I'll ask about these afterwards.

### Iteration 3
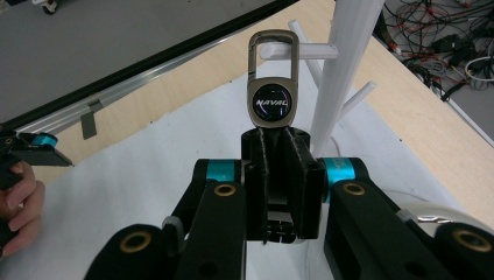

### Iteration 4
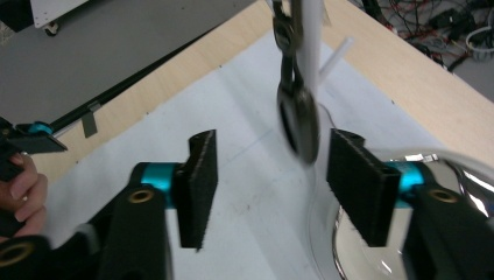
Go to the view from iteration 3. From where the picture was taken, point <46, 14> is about 137.2 cm away.
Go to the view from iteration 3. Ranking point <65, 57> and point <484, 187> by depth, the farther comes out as point <65, 57>.
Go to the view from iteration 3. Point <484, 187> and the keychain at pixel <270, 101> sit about 29.7 cm from each other.
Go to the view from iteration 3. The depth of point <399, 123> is 30.6 cm.
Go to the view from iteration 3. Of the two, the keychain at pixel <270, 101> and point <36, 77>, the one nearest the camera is the keychain at pixel <270, 101>.
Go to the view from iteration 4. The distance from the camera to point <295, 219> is 26.5 cm.
